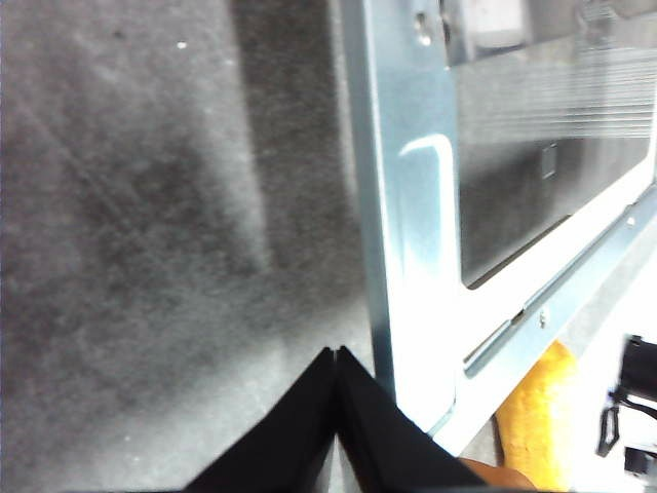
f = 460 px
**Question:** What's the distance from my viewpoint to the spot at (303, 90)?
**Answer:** 0.131 m.

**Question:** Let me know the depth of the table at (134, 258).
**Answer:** 0.103 m.

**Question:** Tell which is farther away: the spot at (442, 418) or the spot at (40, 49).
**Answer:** The spot at (442, 418).

